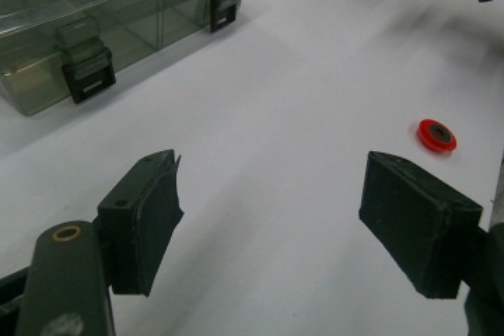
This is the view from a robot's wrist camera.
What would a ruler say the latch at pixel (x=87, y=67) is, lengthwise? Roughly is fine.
Lengthwise, the latch at pixel (x=87, y=67) comes in at around 38 millimeters.
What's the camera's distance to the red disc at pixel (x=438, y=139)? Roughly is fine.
The red disc at pixel (x=438, y=139) lies at roughly 212 millimeters from the camera.
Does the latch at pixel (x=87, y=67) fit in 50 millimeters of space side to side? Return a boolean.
true
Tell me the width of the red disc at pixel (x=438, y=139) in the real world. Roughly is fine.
A gripper closing on the red disc at pixel (x=438, y=139) needs an opening of about 27 millimeters.
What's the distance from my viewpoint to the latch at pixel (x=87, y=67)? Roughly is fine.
The latch at pixel (x=87, y=67) is at a depth of 159 millimeters.
